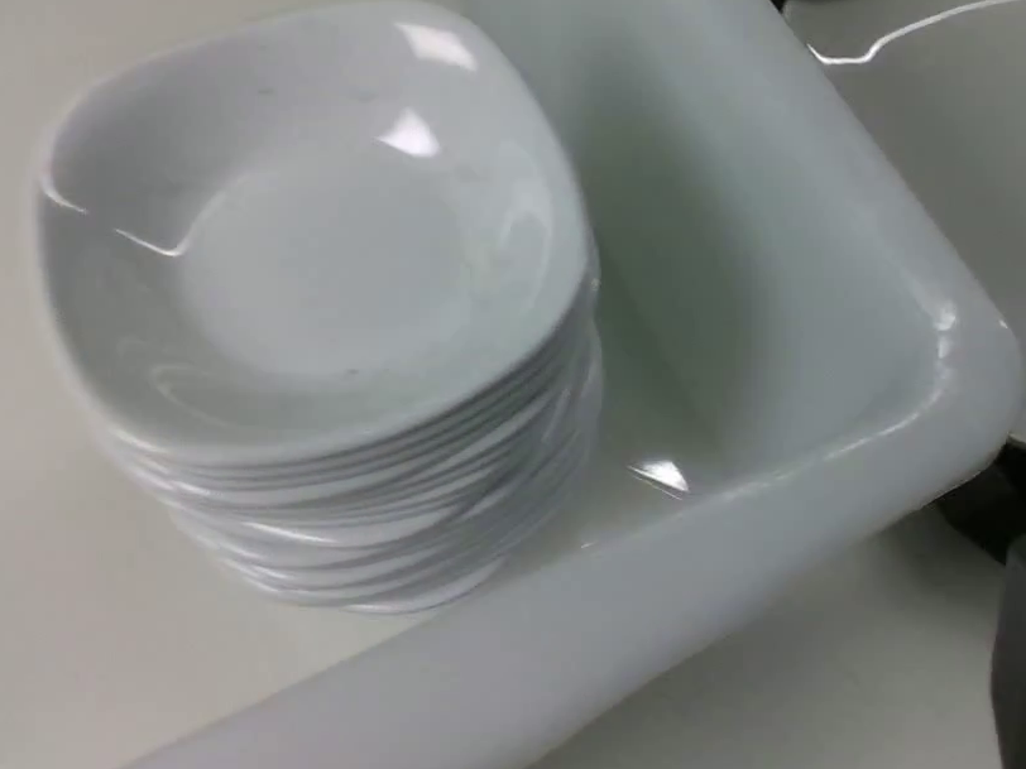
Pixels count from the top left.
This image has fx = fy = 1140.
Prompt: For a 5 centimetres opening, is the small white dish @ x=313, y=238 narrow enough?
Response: no

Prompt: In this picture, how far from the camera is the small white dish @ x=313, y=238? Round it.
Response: approx. 30 centimetres

